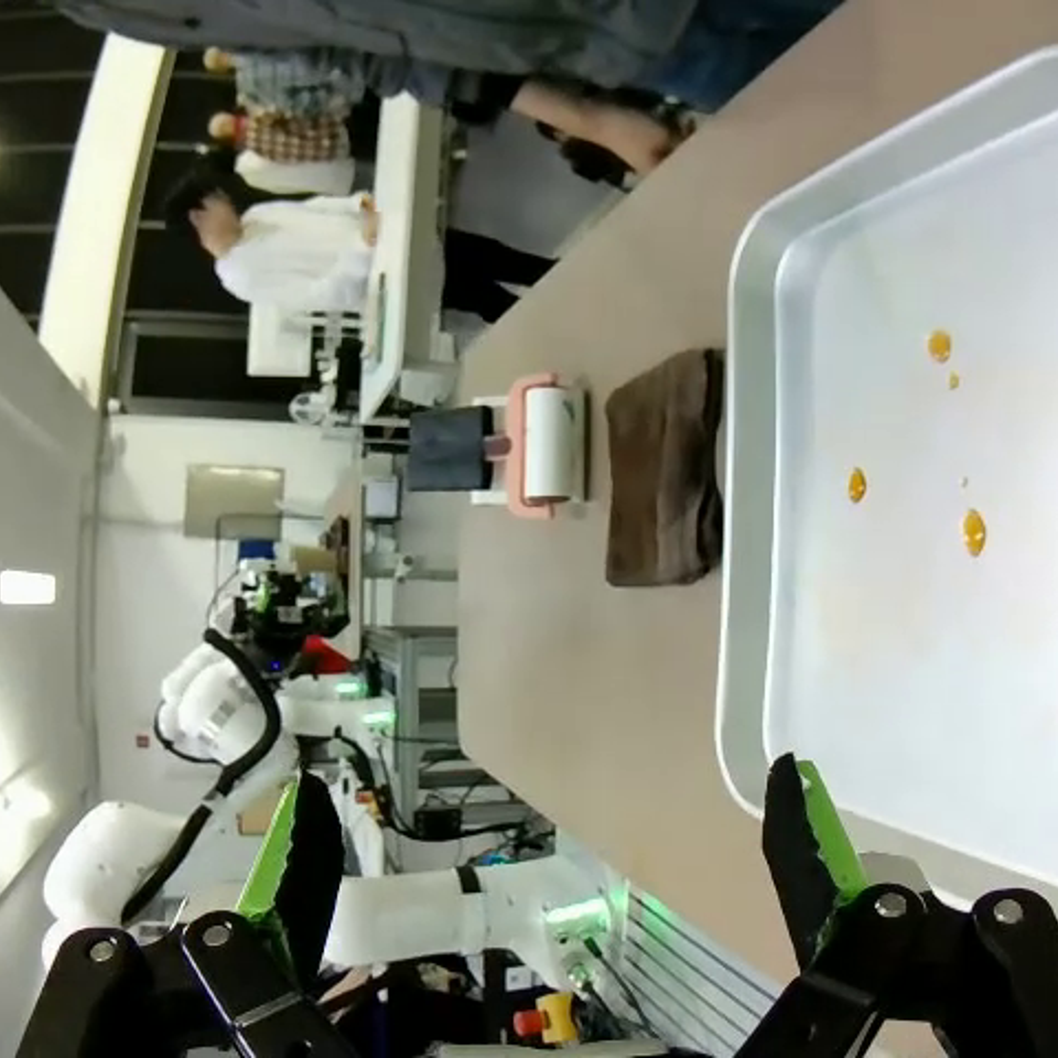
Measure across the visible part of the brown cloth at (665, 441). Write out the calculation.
Real span ≈ 16.6 cm
Opposite edges: (665, 362), (665, 585)
Span in pixels = 585 − 362 = 223 px
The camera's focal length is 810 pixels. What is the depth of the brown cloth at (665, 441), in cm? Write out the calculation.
Depth = focal length × real span ÷ span in pixels = 810 × 16.6 ÷ 223 = 60.3 cm
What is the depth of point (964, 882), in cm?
29.3
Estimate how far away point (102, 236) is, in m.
5.405
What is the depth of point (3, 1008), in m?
2.736
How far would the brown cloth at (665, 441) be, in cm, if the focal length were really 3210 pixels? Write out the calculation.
Depth = focal length × real span ÷ span in pixels = 3210 × 16.6 ÷ 223 = 239.0 cm
